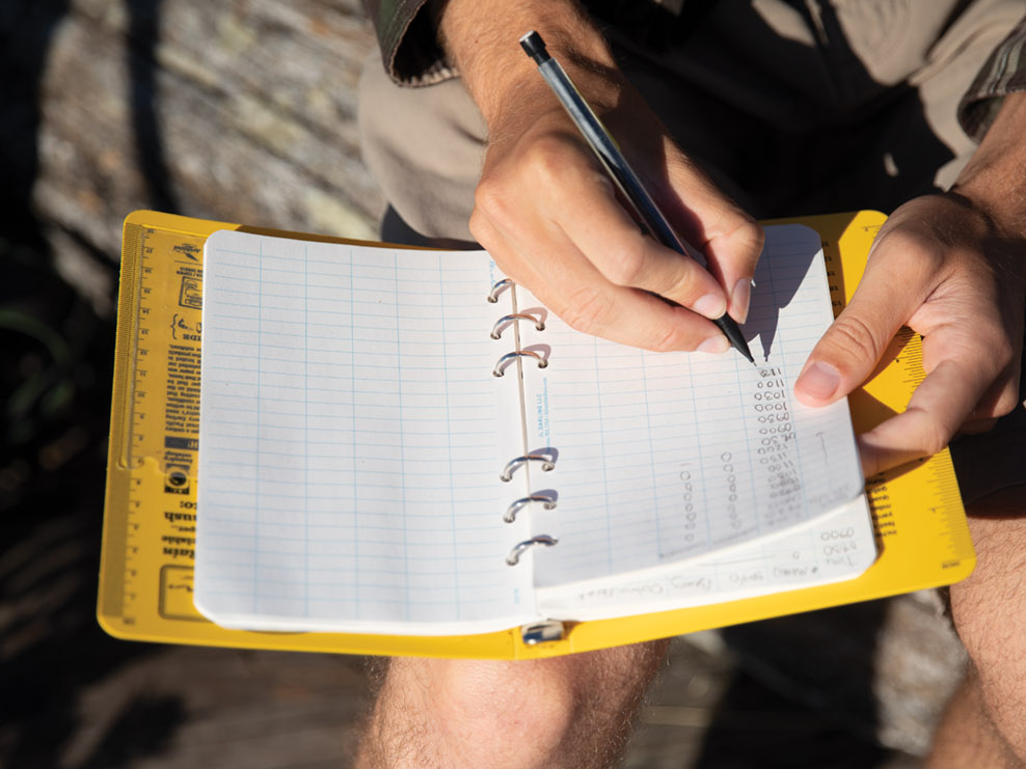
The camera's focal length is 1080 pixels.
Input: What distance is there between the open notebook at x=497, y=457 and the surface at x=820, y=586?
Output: Roughly 12.4 cm in a straight line.
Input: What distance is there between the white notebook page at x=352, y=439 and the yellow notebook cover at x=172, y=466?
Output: Roughly 6.2 cm in a straight line.
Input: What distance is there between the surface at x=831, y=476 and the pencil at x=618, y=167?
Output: Roughly 13.0 cm in a straight line.
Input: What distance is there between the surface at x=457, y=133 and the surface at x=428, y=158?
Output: Roughly 1.8 cm in a straight line.
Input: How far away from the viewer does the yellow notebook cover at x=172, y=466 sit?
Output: The yellow notebook cover at x=172, y=466 sits about 37.8 cm away.
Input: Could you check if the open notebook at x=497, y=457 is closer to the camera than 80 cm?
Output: Yep
